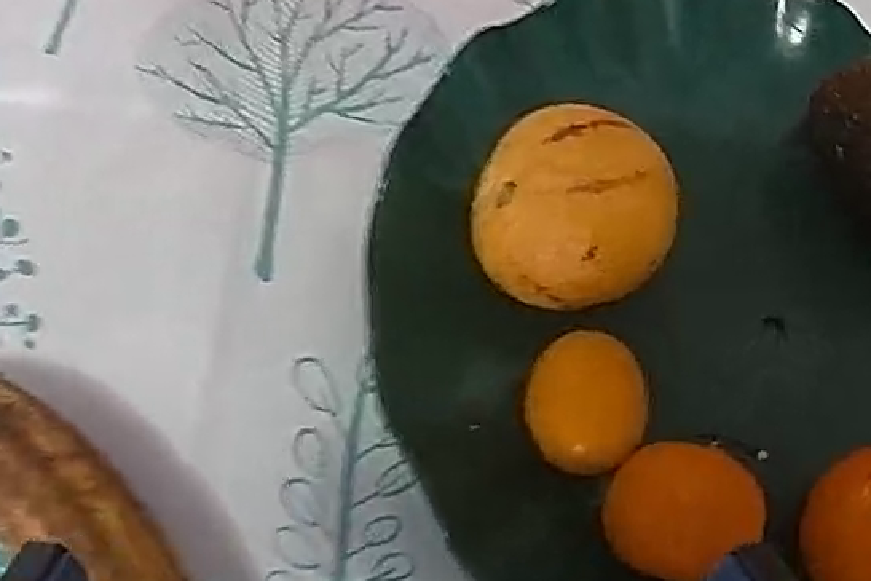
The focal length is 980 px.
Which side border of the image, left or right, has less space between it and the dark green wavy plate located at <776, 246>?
right
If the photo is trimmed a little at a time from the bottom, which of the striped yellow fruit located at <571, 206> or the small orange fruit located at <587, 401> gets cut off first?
the small orange fruit
